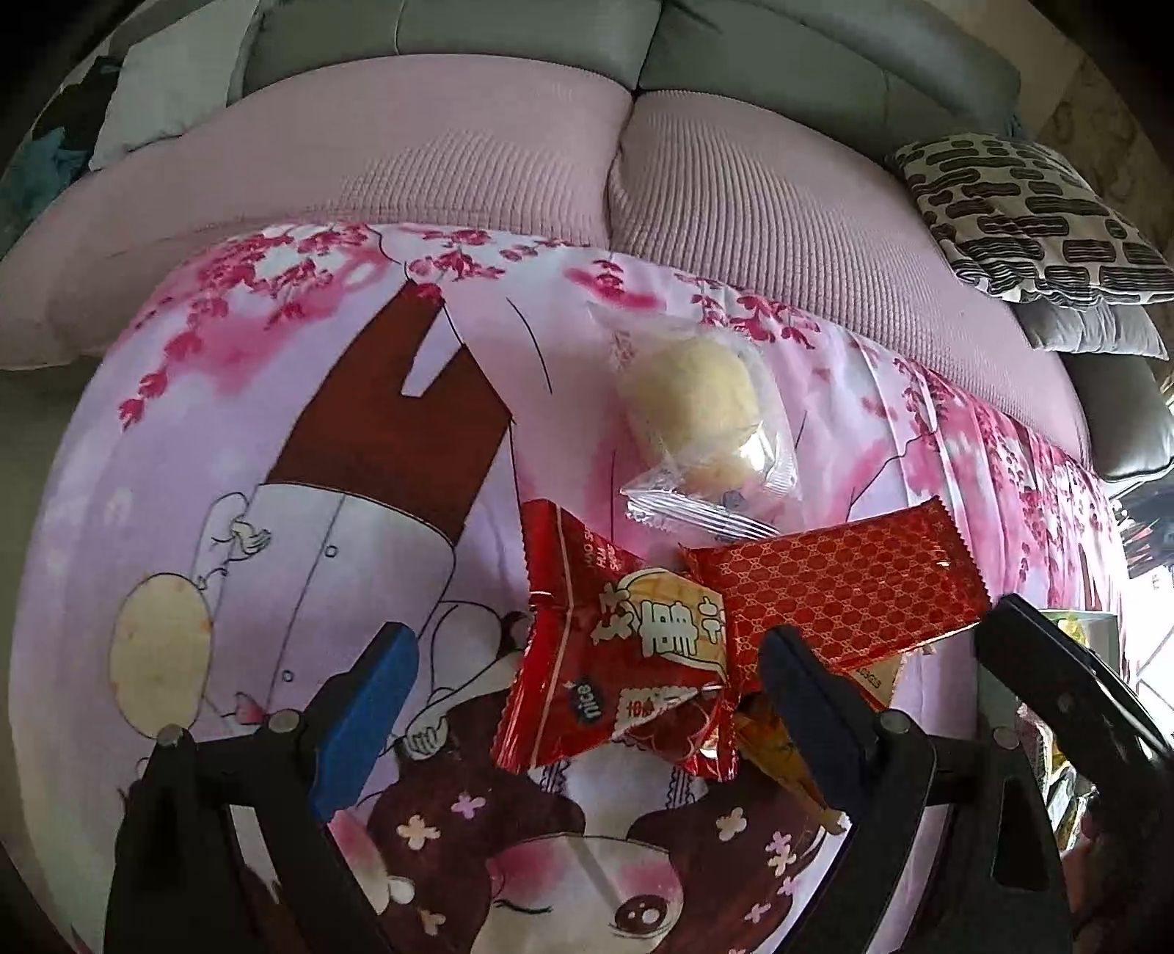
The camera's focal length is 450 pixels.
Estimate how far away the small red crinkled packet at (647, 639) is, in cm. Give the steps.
Real size: about 4.7 cm
Opposite edges: (530, 635), (725, 642)
Size in pixels = sqrt((725 - 530)^2 + (642 - 635)^2) = 195 px
Depth = focal length * real size / size in pixels = 450 * 4.7 / 195 = 10.8 cm
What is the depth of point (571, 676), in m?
0.098
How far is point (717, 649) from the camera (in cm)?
10.0
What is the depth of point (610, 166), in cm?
34.0
